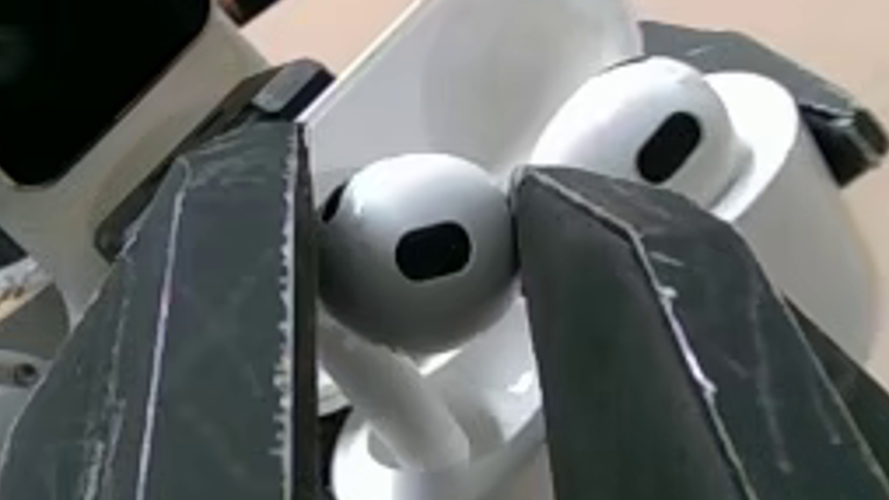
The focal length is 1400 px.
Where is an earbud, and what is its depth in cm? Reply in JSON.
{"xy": [652, 124], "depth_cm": 13.9}
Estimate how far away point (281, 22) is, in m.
0.729
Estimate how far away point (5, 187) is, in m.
0.196
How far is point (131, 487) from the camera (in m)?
0.061
